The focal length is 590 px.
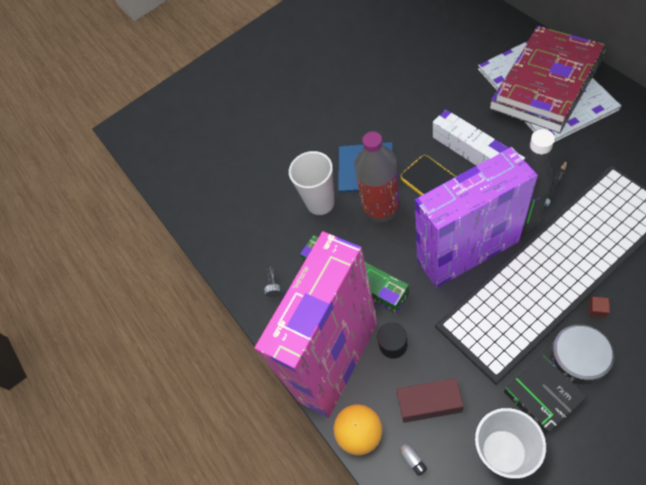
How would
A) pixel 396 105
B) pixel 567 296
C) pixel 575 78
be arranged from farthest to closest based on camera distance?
pixel 396 105 → pixel 575 78 → pixel 567 296

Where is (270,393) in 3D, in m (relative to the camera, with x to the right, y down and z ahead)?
(-0.168, 0.476, 1.864)

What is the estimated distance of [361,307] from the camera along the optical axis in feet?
2.859

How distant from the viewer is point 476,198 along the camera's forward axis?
851 millimetres

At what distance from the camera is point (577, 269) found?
97.6cm

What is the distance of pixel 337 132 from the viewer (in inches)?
47.49

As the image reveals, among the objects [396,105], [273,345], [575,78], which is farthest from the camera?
[396,105]

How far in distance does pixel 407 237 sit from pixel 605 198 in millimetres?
342

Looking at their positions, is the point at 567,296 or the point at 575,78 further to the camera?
the point at 575,78

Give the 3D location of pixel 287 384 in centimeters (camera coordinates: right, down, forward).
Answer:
(-5.2, 20.4, 84.9)

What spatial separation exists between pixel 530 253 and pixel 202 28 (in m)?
2.177

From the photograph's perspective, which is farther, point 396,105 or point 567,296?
point 396,105

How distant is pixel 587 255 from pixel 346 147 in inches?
18.97

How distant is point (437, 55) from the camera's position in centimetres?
126.1

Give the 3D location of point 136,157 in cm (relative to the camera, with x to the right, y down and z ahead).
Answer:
(-40.0, -18.3, 126.1)

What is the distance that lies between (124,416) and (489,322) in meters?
1.381

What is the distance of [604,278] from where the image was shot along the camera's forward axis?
965 mm

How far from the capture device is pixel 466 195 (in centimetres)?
85.6

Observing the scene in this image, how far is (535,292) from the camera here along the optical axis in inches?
38.14

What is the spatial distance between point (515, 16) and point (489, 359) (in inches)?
30.12

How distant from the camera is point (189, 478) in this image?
178.0cm

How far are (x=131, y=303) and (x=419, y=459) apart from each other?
1.474 meters
